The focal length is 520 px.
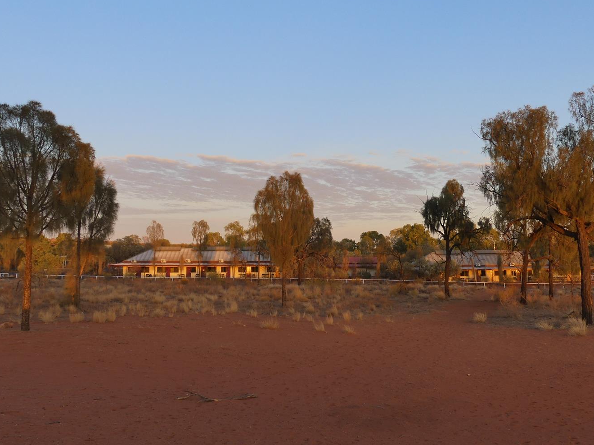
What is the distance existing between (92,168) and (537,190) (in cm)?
1686

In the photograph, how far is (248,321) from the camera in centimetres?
2205

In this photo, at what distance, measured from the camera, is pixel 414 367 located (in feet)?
41.8

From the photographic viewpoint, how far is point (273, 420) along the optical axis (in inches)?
323

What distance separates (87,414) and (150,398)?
1389 mm

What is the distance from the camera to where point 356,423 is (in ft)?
26.8

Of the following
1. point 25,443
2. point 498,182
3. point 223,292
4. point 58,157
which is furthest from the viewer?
point 223,292

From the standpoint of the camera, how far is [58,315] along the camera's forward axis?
22815mm

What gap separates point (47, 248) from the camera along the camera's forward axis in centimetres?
6001

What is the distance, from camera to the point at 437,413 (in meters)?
8.77

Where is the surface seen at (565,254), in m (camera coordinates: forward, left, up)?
(28.54, -15.15, -1.80)

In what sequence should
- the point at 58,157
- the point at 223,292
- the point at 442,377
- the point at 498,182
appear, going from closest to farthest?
the point at 442,377, the point at 58,157, the point at 498,182, the point at 223,292

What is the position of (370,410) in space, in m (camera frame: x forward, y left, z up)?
(8.95, -1.28, -3.27)

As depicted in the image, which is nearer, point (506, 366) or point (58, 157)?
point (506, 366)

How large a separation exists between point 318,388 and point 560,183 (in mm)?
13734

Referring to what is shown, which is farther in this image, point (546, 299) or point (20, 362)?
point (546, 299)

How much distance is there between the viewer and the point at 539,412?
875 centimetres

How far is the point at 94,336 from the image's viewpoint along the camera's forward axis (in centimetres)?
1645

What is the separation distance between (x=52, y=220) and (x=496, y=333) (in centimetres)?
1607

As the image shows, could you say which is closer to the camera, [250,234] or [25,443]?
[25,443]

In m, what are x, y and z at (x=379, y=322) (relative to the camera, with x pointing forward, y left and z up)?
(22.59, -3.64, -4.40)

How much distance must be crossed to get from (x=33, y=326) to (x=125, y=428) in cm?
1326

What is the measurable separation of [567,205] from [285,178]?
47.5 feet
